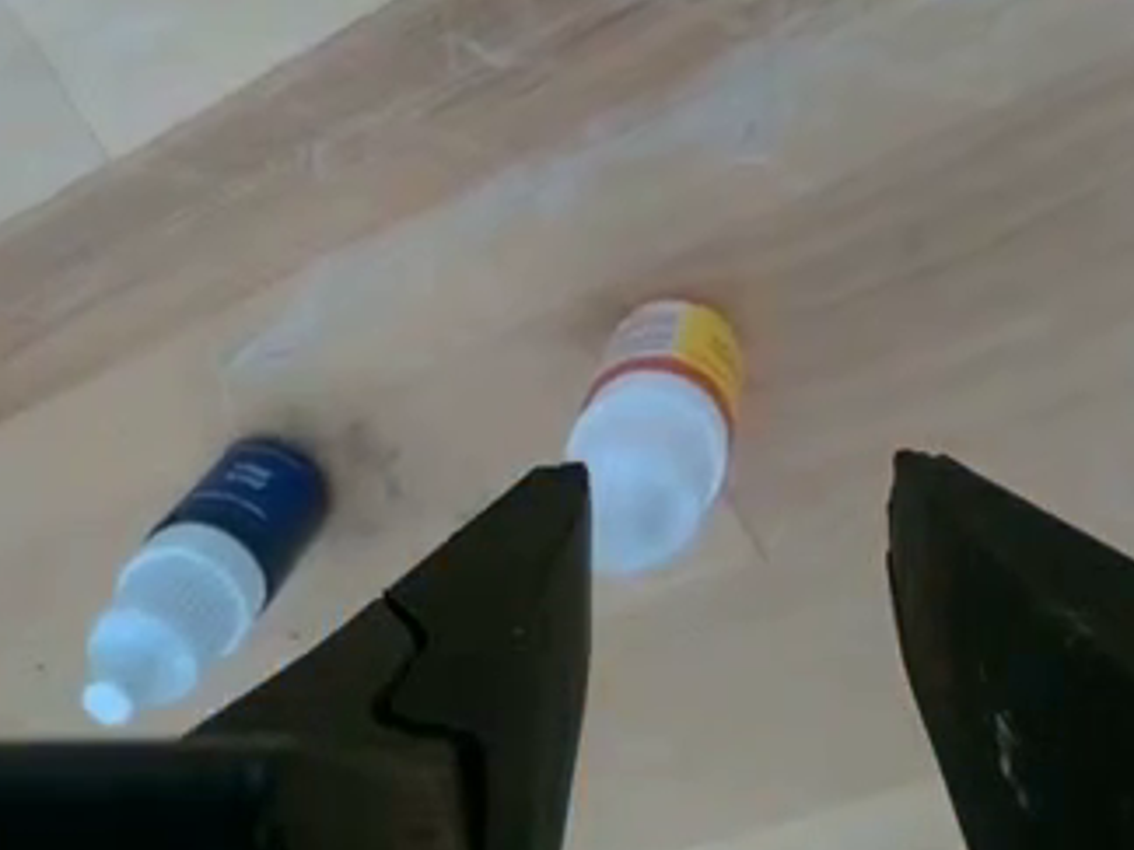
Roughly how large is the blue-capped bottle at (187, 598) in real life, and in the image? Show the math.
Real size ≈ 4.4 cm
Edge pixels: (94, 715), (302, 455)
Size in pixels = √((302 - 94)² + (715 - 455)²) = 333 px
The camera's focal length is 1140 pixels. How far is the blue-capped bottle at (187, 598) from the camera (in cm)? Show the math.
Distance = focal length × real size / size in pixels = 1140 × 4.4 / 333 = 15.1 cm
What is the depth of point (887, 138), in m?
0.142
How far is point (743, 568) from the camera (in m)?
0.167
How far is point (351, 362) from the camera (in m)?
0.164
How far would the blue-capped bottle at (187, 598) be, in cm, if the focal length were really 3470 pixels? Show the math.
Distance = focal length × real size / size in pixels = 3470 × 4.4 / 333 = 45.8 cm
